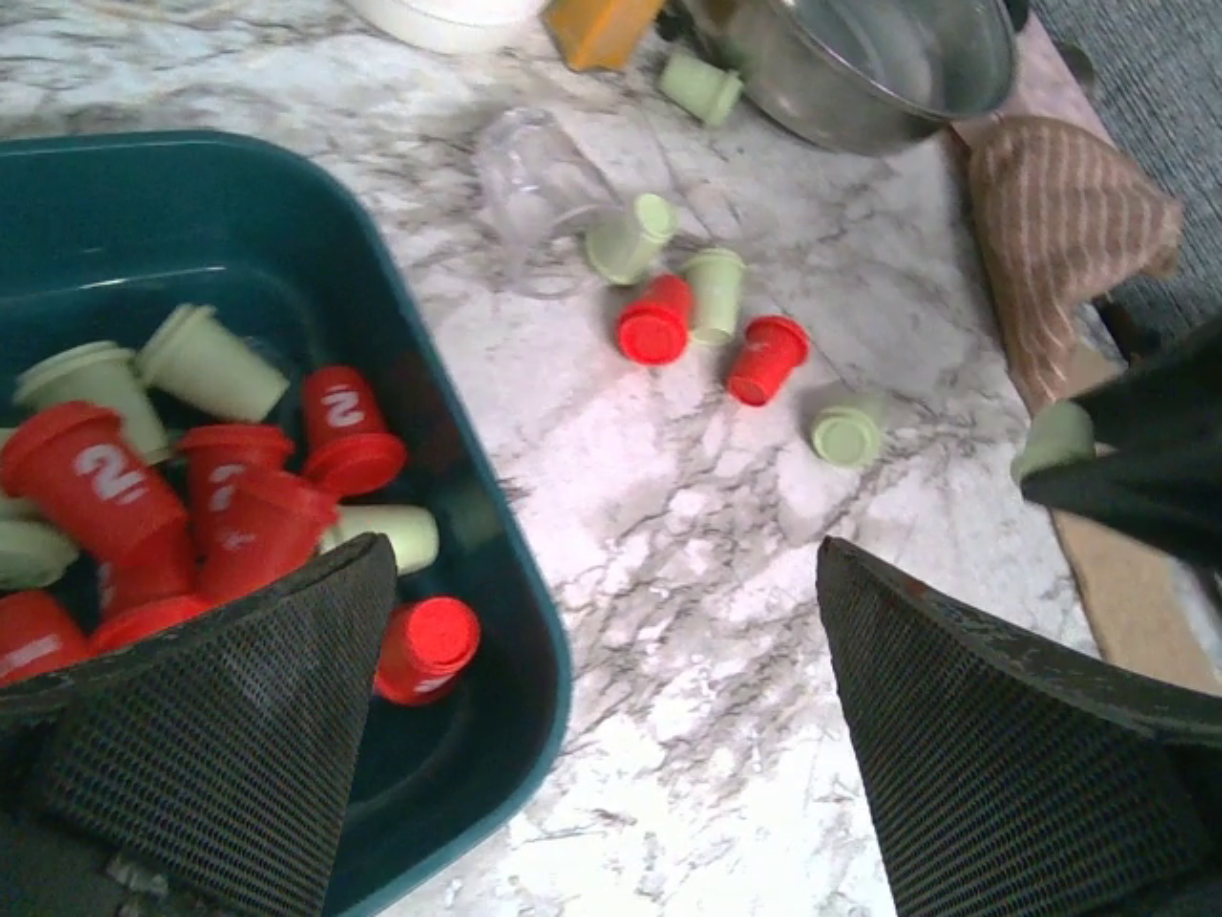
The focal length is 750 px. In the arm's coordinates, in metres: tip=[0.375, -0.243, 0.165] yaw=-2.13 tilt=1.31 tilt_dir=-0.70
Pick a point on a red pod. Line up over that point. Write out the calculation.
Red pod: pixel (69, 459)
Going straight down, the gripper lands at: (433, 640)
Gap right in the picture: about -0.108 m
Gap up in the picture: about 0.039 m
Picture right, in the arm's axes = (cos(yaw), sin(yaw)) = (cos(-2.13), sin(-2.13)) = (-0.531, -0.848)
Picture up, in the arm's axes = (-sin(yaw), cos(yaw)) = (0.848, -0.531)
Move = gap right * picture right + gap up * picture up = -0.108 * (-0.531, -0.848) + 0.039 * (0.848, -0.531) = (0.090, 0.071) m
Goal = tip + move = (0.375, -0.243) + (0.090, 0.071) = (0.465, -0.172) m
Length of the move = sqrt(0.090^2 + 0.071^2) = 0.115 m
Lined up to begin with (within 0.02 m)? 0.115 >= 0.02, so no
